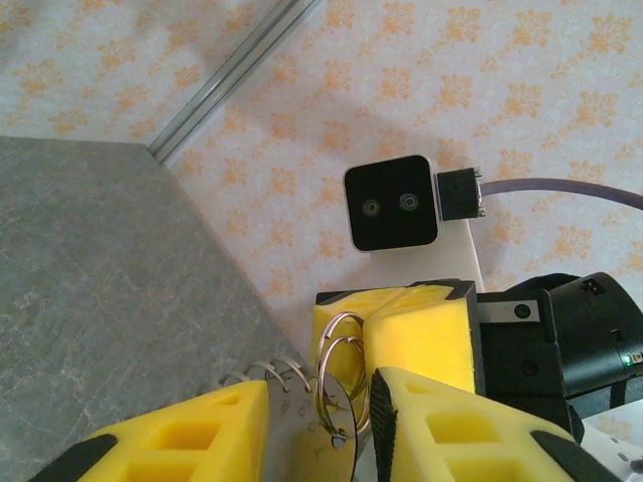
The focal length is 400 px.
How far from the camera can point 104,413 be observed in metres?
0.385

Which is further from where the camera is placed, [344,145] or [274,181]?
[274,181]

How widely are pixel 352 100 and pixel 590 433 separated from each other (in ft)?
1.752

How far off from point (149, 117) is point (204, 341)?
1.273 feet

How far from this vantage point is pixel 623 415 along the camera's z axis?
23.95 inches

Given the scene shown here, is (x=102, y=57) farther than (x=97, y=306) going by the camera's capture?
Yes

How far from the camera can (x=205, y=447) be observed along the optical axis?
70 millimetres

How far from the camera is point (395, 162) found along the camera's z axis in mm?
177

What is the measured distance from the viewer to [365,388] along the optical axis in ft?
0.318

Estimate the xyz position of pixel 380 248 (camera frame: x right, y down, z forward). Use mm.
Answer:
(30, 3, 185)

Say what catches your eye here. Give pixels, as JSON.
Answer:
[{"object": "keyring", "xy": [341, 365]}, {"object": "wire spiral", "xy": [263, 377]}]

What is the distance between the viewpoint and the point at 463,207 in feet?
0.585

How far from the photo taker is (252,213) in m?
0.735

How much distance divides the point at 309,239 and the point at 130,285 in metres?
0.313

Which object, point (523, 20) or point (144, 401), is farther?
point (523, 20)

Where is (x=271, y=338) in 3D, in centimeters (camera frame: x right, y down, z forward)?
(-7.6, 16.4, 66.9)

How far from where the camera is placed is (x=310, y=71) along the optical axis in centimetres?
65.2

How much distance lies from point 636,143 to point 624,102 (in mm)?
57
